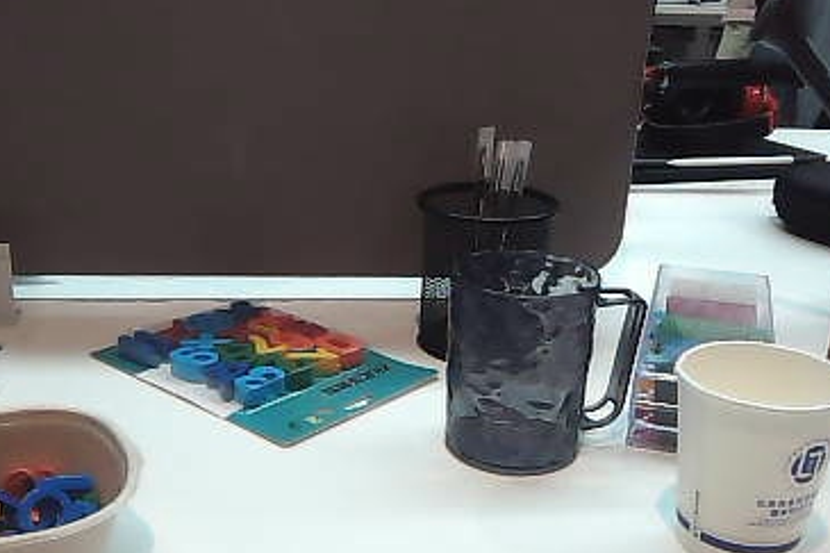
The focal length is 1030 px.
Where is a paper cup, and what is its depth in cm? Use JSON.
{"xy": [733, 447], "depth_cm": 42.9}
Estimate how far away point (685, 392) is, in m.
0.44
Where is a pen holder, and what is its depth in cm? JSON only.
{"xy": [465, 221], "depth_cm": 62.6}
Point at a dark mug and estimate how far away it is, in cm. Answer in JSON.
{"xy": [521, 317], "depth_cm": 49.2}
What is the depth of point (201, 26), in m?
0.65
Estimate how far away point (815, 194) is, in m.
0.91
